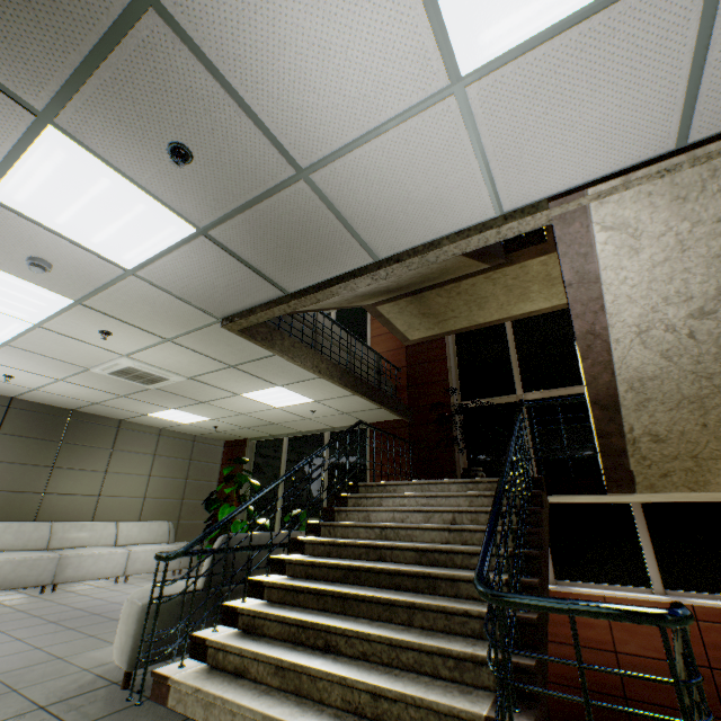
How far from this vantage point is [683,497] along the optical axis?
4227 millimetres

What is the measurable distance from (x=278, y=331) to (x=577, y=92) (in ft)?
12.2

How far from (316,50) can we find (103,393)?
23.0 ft

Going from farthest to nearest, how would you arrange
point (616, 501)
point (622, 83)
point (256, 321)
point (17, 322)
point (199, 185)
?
1. point (616, 501)
2. point (17, 322)
3. point (256, 321)
4. point (199, 185)
5. point (622, 83)

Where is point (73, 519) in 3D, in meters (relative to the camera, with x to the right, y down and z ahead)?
(-5.86, 3.26, 7.37)

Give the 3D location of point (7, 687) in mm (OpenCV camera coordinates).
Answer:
(-2813, 2606, 2871)

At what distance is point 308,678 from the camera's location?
246 centimetres

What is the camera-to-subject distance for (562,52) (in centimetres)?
167

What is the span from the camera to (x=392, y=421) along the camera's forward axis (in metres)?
8.12

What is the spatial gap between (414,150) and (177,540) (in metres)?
10.3

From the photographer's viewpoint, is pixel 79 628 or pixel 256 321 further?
pixel 79 628

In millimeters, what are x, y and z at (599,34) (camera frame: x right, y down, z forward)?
(1067, -1454, 1607)

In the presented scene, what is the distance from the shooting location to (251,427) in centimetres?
905

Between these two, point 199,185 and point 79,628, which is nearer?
point 199,185

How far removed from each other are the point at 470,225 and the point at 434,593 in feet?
9.78

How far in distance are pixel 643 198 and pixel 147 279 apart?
3.95m

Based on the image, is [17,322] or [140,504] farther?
[140,504]

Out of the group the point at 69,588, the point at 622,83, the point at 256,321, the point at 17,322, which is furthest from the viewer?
the point at 69,588

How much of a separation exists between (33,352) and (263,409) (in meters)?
3.71

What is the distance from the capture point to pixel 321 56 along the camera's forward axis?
5.59 feet

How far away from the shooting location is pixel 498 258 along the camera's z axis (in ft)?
16.3

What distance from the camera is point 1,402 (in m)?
6.79

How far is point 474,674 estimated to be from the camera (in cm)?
223
